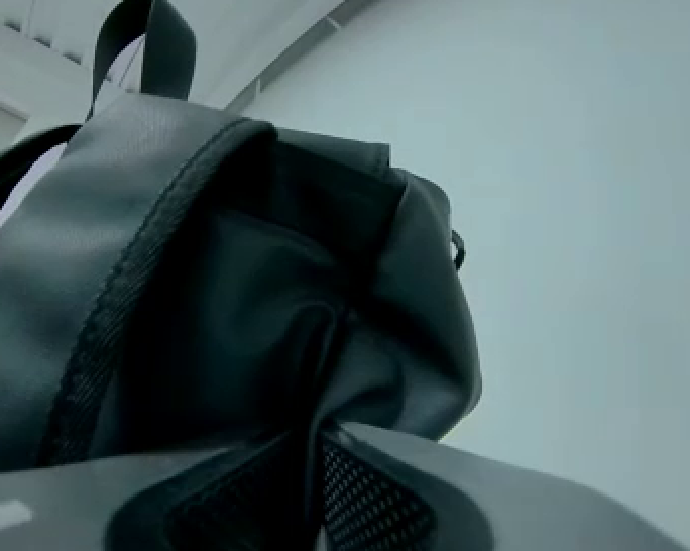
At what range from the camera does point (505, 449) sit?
0.379m

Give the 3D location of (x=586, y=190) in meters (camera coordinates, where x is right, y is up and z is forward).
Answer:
(0.389, 0.134, 0.415)

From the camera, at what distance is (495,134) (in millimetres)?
552

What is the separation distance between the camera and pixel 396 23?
90.9 cm

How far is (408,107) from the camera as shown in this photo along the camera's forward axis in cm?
73.1

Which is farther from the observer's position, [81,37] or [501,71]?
[81,37]

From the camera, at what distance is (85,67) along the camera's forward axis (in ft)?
4.245

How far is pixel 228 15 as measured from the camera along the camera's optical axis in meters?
1.195

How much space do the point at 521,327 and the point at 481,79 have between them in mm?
565

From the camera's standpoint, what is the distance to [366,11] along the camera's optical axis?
3.562ft

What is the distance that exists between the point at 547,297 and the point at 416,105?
1.858 ft

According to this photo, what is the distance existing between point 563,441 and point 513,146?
19.59 inches

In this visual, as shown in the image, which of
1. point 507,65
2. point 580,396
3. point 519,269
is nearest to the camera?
point 580,396

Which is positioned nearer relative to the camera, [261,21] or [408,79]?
[408,79]

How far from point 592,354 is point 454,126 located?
1.707 ft

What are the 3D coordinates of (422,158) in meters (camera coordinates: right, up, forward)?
(0.176, 0.261, 0.650)

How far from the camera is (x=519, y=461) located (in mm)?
361
